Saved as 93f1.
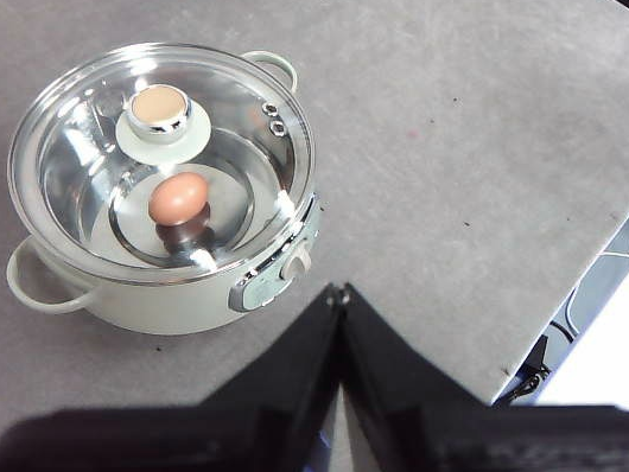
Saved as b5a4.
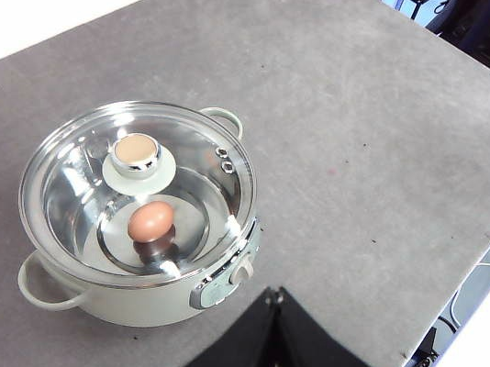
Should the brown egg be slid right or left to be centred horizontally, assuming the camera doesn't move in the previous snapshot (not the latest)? right
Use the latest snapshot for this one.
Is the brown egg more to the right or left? left
